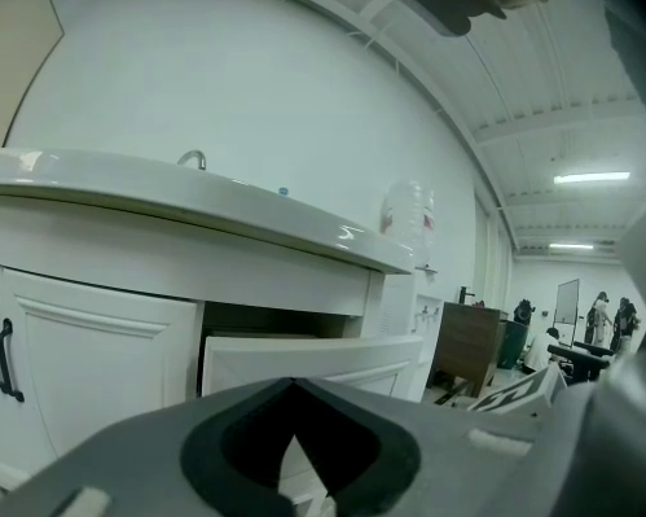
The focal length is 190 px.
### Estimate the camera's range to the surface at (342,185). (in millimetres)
Approximately 927 mm

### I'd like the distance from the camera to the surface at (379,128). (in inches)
Approximately 45 in

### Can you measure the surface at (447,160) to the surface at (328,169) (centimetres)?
Approximately 157 cm

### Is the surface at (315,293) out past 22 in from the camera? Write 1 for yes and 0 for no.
0

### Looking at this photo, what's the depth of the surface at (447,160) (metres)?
Approximately 1.72 m

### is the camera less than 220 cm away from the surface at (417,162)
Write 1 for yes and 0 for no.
1

